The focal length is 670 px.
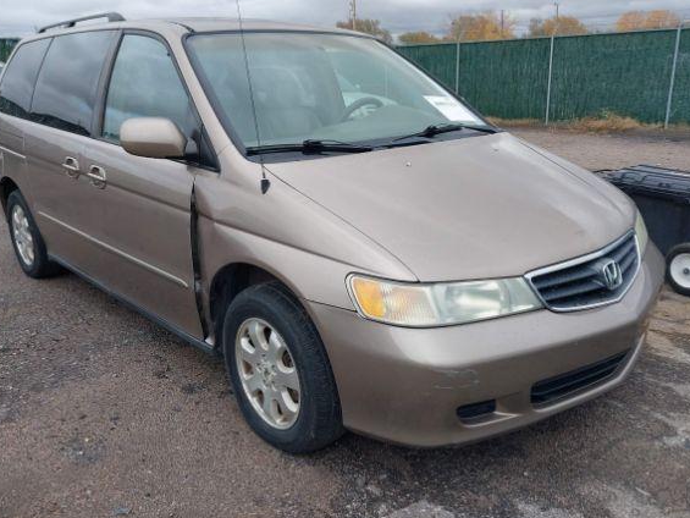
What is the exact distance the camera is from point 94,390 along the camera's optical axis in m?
3.46

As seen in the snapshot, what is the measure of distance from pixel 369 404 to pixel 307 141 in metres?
1.25

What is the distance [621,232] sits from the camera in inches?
110

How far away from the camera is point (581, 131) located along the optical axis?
15617mm

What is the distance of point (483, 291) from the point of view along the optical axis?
2323mm

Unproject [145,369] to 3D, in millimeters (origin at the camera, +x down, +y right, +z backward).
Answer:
(602, -1084, -3674)

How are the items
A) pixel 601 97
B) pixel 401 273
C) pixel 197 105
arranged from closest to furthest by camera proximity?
pixel 401 273 < pixel 197 105 < pixel 601 97

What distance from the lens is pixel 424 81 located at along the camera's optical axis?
397 cm

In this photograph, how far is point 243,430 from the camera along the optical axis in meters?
3.05

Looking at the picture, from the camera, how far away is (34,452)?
9.60 ft

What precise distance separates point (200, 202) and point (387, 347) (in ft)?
3.91

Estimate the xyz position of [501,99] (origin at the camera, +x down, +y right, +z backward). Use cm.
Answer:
(-428, 419, -1792)

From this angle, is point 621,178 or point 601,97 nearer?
point 621,178

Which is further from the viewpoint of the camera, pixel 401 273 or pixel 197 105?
pixel 197 105

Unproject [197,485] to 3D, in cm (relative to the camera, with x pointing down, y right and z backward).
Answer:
(90, -58, -267)

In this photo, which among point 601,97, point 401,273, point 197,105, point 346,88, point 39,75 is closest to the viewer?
point 401,273

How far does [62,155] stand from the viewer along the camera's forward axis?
13.3ft

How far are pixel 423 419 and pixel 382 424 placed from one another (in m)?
0.16

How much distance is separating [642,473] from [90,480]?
2206 mm

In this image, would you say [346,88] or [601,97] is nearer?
[346,88]

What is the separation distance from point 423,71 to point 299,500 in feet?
8.82

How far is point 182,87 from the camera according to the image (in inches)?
125

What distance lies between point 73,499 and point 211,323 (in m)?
0.93
